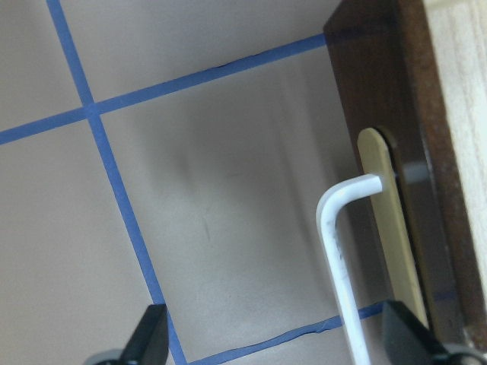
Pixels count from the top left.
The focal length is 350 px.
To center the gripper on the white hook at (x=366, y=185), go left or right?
right

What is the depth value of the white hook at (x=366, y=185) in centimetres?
around 16.6 centimetres

